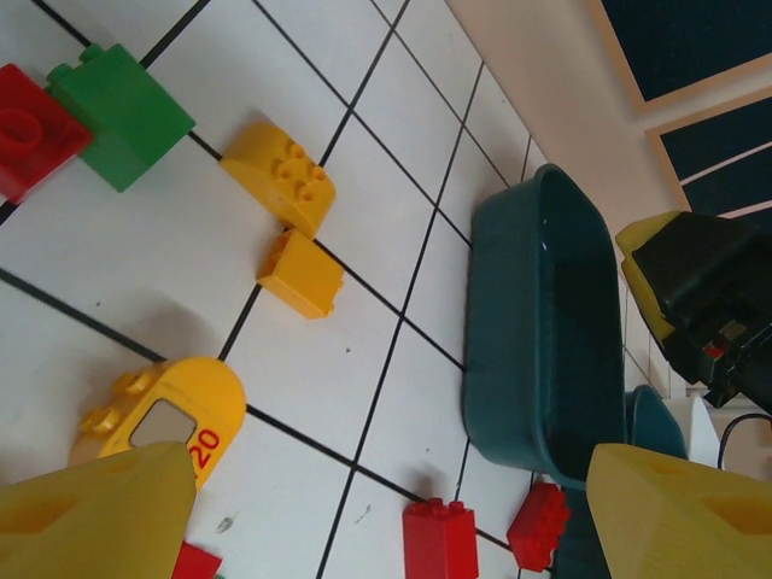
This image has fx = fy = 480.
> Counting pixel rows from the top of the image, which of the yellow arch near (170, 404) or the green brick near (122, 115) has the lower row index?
The green brick.
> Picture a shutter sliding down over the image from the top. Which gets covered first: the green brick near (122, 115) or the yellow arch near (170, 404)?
The green brick.
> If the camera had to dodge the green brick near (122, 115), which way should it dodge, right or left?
Right.
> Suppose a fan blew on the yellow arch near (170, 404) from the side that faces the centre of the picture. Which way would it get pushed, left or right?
Left.
